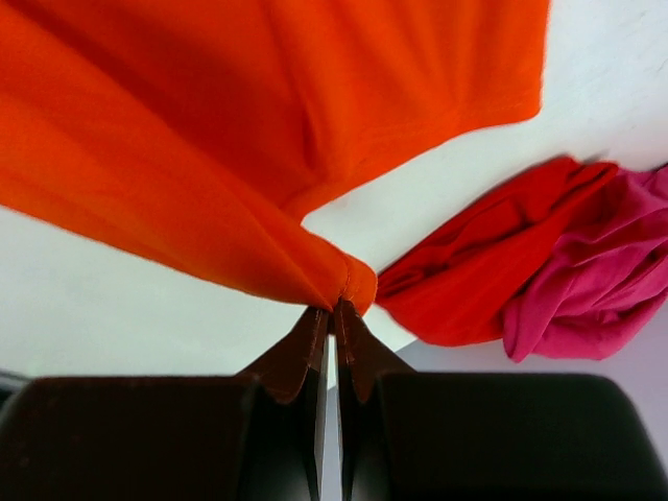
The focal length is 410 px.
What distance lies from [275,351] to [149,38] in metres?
0.13

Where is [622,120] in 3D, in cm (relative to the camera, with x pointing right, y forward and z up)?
(20.4, 28.3, 8.9)

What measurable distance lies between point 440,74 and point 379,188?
0.08 metres

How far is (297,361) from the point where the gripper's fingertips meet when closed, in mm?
63

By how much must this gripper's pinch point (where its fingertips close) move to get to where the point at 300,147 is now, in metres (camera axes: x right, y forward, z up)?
(-0.015, 0.060, 0.072)

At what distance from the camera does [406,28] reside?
17.5cm

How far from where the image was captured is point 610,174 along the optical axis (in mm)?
290

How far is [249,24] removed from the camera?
0.16 m

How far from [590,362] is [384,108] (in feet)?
1.17

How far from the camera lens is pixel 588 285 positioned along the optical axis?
33.0cm

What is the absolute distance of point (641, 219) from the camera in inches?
11.03

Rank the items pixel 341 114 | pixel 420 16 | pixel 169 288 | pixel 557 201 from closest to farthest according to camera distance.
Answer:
pixel 420 16 < pixel 341 114 < pixel 169 288 < pixel 557 201

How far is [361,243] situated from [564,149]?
157 millimetres

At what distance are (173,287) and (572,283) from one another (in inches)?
11.83

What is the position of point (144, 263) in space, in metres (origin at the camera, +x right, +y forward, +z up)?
(-0.105, 0.232, -0.008)

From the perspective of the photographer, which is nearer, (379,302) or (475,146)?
(475,146)

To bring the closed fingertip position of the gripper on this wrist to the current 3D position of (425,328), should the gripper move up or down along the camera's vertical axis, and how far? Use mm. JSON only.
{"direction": "down", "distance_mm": 49}

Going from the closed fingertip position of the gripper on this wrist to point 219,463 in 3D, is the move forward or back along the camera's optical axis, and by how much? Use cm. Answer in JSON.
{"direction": "back", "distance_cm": 11.4}

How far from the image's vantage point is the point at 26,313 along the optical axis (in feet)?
0.75

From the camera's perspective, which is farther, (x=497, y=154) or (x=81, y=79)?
(x=497, y=154)

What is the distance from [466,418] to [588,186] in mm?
315

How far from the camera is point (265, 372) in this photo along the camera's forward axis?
0.08 m

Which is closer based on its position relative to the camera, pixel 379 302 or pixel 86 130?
pixel 86 130

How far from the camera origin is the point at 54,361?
0.27m

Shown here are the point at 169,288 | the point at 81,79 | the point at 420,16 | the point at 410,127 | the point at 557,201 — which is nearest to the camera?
the point at 81,79

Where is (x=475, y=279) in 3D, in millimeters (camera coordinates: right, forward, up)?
(111, 314, -23)

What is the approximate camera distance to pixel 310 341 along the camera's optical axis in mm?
99
